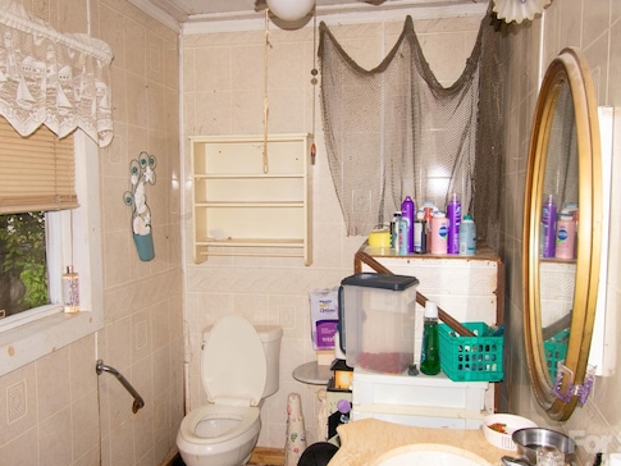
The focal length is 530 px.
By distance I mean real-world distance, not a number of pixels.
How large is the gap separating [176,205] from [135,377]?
0.93 meters

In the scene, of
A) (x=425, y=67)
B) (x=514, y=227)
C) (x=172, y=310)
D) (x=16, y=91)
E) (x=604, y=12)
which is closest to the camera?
(x=604, y=12)

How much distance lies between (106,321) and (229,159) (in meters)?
1.13

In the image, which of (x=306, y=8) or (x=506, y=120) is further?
(x=506, y=120)

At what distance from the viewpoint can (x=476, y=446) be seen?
53.2 inches

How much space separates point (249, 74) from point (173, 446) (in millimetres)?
2087

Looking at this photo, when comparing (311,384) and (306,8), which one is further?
(311,384)

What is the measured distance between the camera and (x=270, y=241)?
282 cm

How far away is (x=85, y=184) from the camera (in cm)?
210

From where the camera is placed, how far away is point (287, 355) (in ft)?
9.71

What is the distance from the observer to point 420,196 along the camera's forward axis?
249 cm

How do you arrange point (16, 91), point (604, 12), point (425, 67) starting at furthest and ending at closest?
1. point (425, 67)
2. point (16, 91)
3. point (604, 12)

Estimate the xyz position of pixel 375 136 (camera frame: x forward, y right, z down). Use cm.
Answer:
(249, 30, -45)

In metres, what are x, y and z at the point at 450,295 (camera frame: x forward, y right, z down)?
(2.02, 0.52, 0.23)

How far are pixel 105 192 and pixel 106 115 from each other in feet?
1.07

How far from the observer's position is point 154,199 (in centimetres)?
265

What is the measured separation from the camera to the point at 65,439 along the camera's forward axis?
201 centimetres

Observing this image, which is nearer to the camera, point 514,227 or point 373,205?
point 514,227

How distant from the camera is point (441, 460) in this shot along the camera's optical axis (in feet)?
4.30

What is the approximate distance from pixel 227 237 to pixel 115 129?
888mm

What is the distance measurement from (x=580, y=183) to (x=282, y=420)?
2.39 meters

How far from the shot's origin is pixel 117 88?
7.57 ft

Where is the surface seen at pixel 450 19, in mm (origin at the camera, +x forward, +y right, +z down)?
(2693, 696, -1066)
